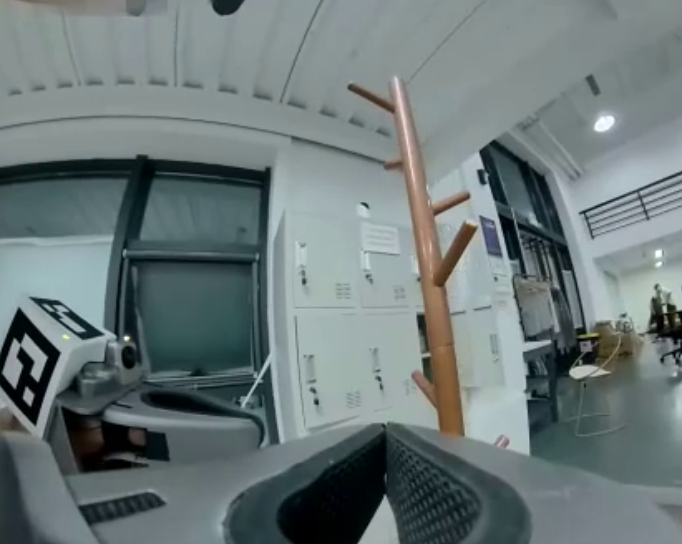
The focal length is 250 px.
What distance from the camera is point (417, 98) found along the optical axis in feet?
5.318

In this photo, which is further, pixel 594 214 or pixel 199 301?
pixel 594 214

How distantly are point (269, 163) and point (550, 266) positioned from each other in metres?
4.716

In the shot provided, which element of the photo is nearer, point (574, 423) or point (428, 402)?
point (428, 402)

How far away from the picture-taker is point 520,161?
4511 mm

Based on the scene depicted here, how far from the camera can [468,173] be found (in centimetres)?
262.3

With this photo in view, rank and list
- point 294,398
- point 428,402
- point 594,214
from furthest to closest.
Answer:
1. point 594,214
2. point 428,402
3. point 294,398

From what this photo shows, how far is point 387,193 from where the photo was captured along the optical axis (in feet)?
6.436

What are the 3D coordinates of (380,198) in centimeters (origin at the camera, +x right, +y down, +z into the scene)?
(30.0, -58.2, 191.8)

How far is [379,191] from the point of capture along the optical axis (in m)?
1.932

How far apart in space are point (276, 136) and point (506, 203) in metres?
3.448

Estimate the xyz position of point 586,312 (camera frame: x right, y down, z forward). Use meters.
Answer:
(5.226, 0.751, 3.756)

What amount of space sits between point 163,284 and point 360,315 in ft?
4.354

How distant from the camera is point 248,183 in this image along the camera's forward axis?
1964 millimetres

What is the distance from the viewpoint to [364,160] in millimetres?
1984

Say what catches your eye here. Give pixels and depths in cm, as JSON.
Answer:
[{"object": "stand", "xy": [425, 269], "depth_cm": 31.5}]

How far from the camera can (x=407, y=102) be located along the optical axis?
413 millimetres

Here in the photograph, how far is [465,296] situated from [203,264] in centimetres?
169.8
